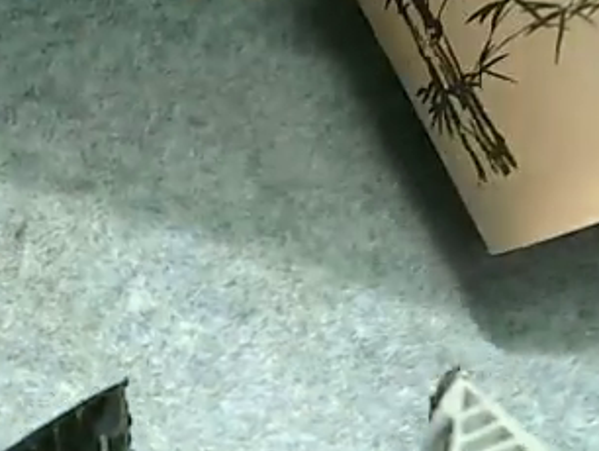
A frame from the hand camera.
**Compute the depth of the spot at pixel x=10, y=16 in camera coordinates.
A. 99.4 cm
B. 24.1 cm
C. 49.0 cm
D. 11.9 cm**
B

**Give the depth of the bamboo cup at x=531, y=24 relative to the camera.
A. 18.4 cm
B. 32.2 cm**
A

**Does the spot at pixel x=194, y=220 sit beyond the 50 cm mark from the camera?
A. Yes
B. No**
B

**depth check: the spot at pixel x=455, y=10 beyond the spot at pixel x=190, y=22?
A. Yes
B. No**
B

